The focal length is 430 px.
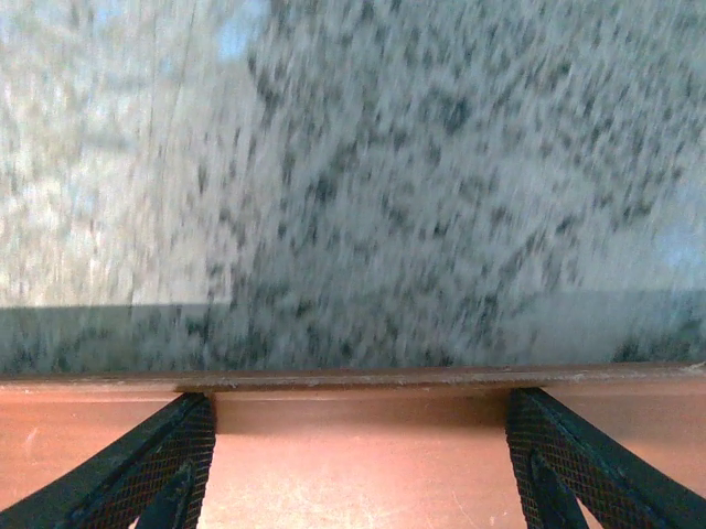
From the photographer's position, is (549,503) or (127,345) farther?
(127,345)

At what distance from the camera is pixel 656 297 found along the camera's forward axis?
0.094 meters

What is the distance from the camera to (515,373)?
0.093 meters

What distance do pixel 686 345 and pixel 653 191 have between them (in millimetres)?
35

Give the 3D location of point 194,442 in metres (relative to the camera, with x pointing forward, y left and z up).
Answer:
(0.084, 0.031, -0.035)

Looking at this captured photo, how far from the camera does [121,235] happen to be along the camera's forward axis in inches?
3.81

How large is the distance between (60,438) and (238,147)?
0.255ft

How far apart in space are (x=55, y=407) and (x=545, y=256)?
0.374 feet

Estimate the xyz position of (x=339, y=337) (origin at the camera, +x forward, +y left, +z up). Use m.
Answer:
(0.098, 0.003, -0.017)

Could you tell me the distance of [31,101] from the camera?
9.4 centimetres

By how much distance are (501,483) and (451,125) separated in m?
0.080

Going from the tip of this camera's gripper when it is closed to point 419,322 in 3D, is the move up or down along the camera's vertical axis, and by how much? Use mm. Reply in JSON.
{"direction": "up", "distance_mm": 19}

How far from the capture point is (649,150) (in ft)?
0.295

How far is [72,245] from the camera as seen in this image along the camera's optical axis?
98mm

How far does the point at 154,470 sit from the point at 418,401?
0.052 meters

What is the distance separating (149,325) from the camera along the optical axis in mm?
99

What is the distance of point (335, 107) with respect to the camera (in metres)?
0.091

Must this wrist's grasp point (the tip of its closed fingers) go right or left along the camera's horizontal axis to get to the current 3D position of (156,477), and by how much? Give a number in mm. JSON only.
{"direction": "left", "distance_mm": 34}

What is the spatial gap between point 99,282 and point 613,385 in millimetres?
116

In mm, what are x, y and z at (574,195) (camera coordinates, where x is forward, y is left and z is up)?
(92, -47, 14)

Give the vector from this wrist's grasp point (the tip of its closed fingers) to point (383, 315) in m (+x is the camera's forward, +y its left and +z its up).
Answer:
(0.001, -0.005, 0.021)

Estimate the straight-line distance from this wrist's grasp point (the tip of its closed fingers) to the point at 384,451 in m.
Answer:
0.011

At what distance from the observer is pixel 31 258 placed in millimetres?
98
